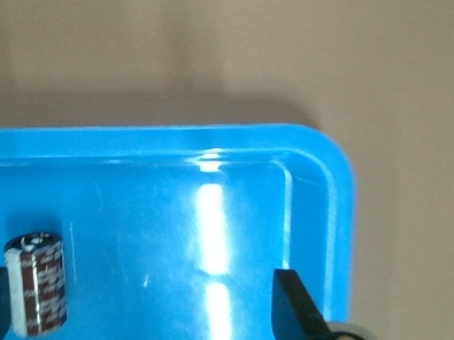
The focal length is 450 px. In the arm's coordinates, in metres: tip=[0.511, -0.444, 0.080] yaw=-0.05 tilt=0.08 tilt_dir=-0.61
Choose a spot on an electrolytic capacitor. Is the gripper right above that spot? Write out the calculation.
Electrolytic capacitor: at (33, 255)
Going straight down, the gripper lands at: (140, 216)
Error right in the picture ≈ -0.054 m
Error up in the picture ≈ -0.008 m
Picture right, in the arm's axes = (cos(yaw), sin(yaw)) = (cos(-0.05), sin(-0.05)) = (0.999, -0.050)
Picture up, in the arm's axes = (-sin(yaw), cos(yaw)) = (0.050, 0.999)
Move = error right · picture right + error up · picture up = -0.054 · (0.999, -0.050) + (-0.008) · (0.050, 0.999) = (-0.054, -0.005) m
Goal = tip + move = (0.511, -0.444) + (-0.054, -0.005) = (0.457, -0.449) m
Length of the move = √((-0.054)² + (-0.005)²) = 0.054 m
Lined up (within 0.02 m)? 0.054 ≥ 0.02, so no
